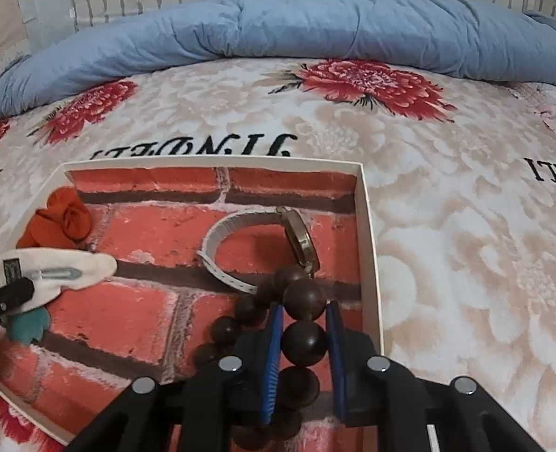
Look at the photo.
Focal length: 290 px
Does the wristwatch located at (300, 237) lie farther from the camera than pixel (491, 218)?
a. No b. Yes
a

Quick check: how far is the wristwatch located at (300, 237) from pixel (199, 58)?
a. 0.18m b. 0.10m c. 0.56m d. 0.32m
c

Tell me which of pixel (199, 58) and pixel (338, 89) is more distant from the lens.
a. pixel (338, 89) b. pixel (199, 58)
b

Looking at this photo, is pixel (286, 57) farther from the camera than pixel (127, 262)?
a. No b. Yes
b

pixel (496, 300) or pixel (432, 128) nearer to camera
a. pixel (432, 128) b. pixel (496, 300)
b

